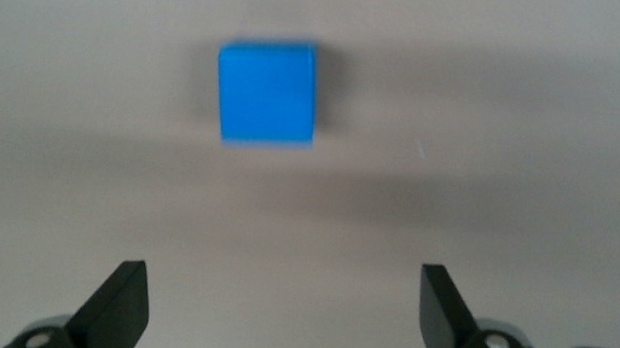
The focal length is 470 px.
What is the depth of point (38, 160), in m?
0.299
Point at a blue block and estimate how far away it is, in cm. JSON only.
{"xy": [266, 76], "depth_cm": 23.6}
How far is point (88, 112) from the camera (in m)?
0.291
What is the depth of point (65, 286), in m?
0.323
